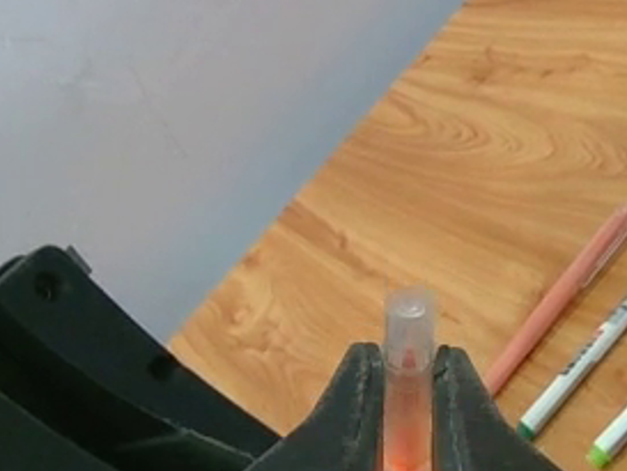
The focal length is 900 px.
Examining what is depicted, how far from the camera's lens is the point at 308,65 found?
0.799 metres

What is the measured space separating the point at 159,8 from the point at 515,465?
0.692 m

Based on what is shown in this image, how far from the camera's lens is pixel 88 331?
0.684 ft

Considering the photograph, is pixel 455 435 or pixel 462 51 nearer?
pixel 455 435

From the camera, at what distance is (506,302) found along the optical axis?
0.501 m

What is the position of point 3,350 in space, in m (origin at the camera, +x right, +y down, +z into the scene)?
(-0.068, 0.026, 0.207)

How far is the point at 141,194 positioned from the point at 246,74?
0.442ft

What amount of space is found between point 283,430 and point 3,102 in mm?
342

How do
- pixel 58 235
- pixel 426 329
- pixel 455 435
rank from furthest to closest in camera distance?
pixel 58 235, pixel 426 329, pixel 455 435

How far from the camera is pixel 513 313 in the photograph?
491 mm

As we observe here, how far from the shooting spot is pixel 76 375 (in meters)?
0.203

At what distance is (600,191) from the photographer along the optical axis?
1.657ft

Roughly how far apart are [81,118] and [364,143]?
22.5 centimetres

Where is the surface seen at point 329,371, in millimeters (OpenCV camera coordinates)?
(11, 87, 574)

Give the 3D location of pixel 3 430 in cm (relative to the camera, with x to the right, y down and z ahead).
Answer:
(-6.2, 3.9, 18.7)

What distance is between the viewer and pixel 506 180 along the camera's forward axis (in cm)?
57.4

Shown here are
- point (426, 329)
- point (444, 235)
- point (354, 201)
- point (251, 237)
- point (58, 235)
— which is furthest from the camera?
point (251, 237)

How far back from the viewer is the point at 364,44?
813mm

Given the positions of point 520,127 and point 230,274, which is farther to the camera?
point 230,274

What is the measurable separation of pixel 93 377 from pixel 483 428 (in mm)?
120

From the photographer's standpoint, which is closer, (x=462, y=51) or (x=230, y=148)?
(x=462, y=51)

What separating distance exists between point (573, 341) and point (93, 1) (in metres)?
0.468

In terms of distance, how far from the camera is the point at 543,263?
19.71 inches
